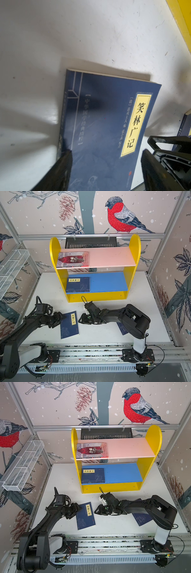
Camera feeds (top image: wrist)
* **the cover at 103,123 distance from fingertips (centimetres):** 3.0
